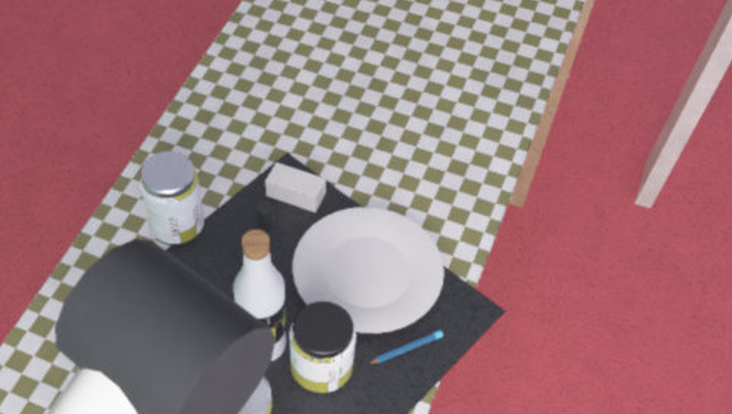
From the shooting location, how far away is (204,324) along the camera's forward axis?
53.7 cm

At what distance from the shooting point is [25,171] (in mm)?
2400

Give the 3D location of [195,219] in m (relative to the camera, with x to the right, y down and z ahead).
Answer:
(-0.235, 0.018, 1.198)

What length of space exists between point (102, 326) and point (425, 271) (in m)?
0.707

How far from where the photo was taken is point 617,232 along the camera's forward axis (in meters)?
2.392

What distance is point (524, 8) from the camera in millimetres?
1562

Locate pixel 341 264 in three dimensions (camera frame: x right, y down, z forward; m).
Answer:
(-0.034, 0.079, 1.211)

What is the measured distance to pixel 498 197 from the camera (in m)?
1.308

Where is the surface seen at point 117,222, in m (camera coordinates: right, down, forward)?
(-0.357, 0.022, 1.239)

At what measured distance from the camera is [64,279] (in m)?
1.176

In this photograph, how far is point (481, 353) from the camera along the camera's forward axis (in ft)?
7.033

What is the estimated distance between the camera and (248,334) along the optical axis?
54.5 cm

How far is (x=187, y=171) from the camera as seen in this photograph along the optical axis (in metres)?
1.149
